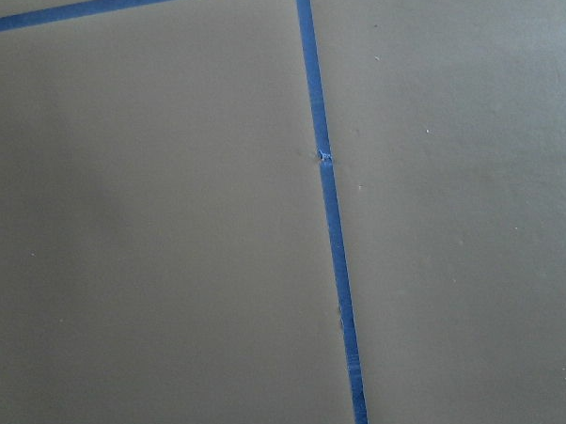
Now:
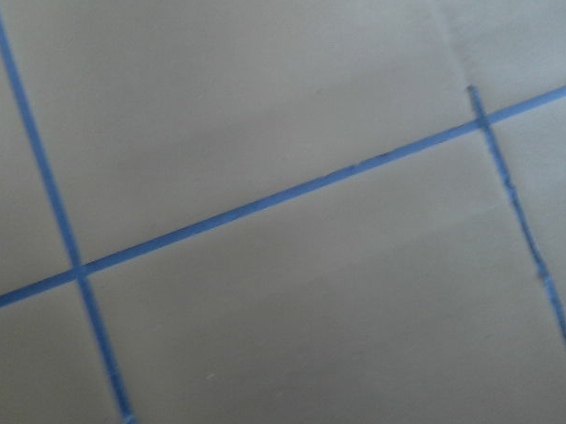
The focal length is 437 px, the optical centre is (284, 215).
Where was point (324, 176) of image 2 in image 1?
out of view
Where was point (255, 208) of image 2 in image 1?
out of view
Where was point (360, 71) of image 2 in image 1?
out of view
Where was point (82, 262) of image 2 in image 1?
out of view
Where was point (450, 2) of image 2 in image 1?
out of view
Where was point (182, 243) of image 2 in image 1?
out of view
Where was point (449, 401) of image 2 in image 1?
out of view
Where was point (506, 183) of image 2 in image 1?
out of view
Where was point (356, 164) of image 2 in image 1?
out of view
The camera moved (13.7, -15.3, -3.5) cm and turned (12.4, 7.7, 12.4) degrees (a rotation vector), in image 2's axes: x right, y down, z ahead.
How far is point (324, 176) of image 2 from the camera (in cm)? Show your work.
In image 1: out of view, so can't triangulate
Depth ≈ 40.2 cm
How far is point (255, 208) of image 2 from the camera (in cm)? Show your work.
In image 1: out of view, so can't triangulate
Depth ≈ 39.2 cm
